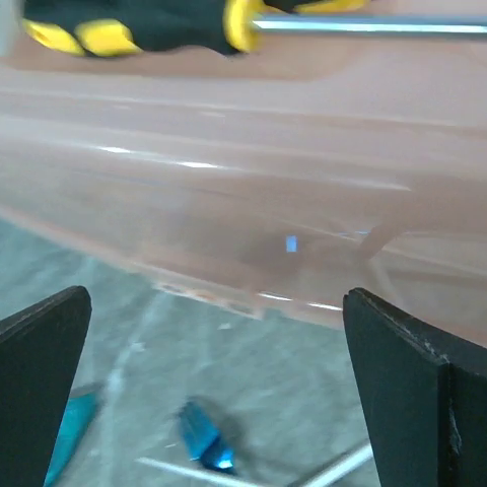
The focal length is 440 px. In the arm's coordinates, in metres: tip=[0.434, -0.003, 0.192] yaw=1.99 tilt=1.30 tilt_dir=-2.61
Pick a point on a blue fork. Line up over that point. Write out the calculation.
Blue fork: at (208, 450)
Where the gripper would land: (325, 366)
Offset right in the picture ≈ -0.083 m
Offset up in the picture ≈ -0.054 m
Picture right, in the arm's axes = (cos(yaw), sin(yaw)) = (cos(1.99), sin(1.99)) = (-0.407, 0.913)
Picture up, in the arm's axes = (-sin(yaw), cos(yaw)) = (-0.913, -0.407)
Move = offset right · picture right + offset up · picture up = -0.083 · (-0.407, 0.913) + (-0.054) · (-0.913, -0.407) = (0.083, -0.054) m
Target = tip + move = (0.434, -0.003) + (0.083, -0.054) = (0.517, -0.057) m
Length of the move = √(0.083² + (-0.054)²) = 0.099 m
Already lined up (within 0.02 m)? 0.099 ≥ 0.02, so no
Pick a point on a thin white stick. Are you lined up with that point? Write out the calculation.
Thin white stick: at (360, 454)
Where the gripper would land: (325, 366)
Offset right in the picture ≈ 0.018 m
Offset up in the picture ≈ -0.055 m
Picture right, in the arm's axes = (cos(yaw), sin(yaw)) = (cos(1.99), sin(1.99)) = (-0.407, 0.913)
Picture up, in the arm's axes = (-sin(yaw), cos(yaw)) = (-0.913, -0.407)
Move = offset right · picture right + offset up · picture up = 0.018 · (-0.407, 0.913) + (-0.055) · (-0.913, -0.407) = (0.043, 0.039) m
Target = tip + move = (0.434, -0.003) + (0.043, 0.039) = (0.477, 0.036) m
Length of the move = √(0.043² + 0.039²) = 0.058 m
Lined up (within 0.02 m)? 0.058 ≥ 0.02, so no
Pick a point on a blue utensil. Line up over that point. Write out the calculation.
Blue utensil: at (80, 410)
Where the gripper would land: (325, 366)
Offset right in the picture ≈ -0.201 m
Offset up in the picture ≈ -0.025 m
Picture right, in the arm's axes = (cos(yaw), sin(yaw)) = (cos(1.99), sin(1.99)) = (-0.407, 0.913)
Picture up, in the arm's axes = (-sin(yaw), cos(yaw)) = (-0.913, -0.407)
Move = offset right · picture right + offset up · picture up = -0.201 · (-0.407, 0.913) + (-0.025) · (-0.913, -0.407) = (0.105, -0.173) m
Target = tip + move = (0.434, -0.003) + (0.105, -0.173) = (0.539, -0.176) m
Length of the move = √(0.105² + (-0.173)²) = 0.202 m
Already lined up (within 0.02 m)? 0.202 ≥ 0.02, so no
